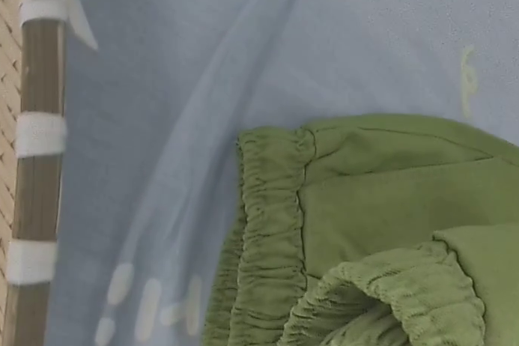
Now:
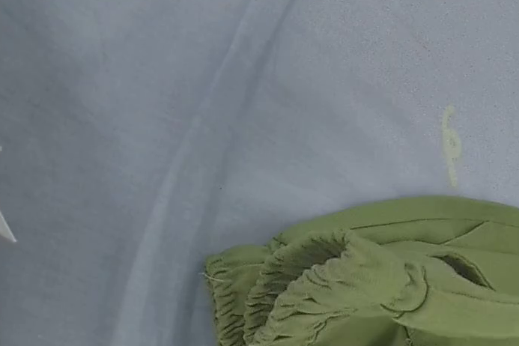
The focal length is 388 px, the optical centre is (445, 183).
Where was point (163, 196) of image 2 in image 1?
[208, 73]
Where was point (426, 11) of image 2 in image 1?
out of view
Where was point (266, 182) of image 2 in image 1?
[297, 78]
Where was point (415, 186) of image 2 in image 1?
[430, 109]
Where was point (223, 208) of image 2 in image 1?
[258, 93]
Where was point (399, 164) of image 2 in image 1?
[417, 86]
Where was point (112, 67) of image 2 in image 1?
out of view
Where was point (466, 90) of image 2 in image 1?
[486, 34]
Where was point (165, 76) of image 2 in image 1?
out of view
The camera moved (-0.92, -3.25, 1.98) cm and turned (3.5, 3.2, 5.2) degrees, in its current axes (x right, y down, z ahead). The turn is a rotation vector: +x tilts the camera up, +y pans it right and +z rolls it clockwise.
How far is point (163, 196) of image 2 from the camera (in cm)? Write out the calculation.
In image 1: (208, 73)
Lens distortion: too large to triangulate
Estimated depth ≈ 12.0 cm
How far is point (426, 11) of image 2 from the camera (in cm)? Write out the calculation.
In image 1: out of view, so can't triangulate
Estimated depth ≈ 24.6 cm
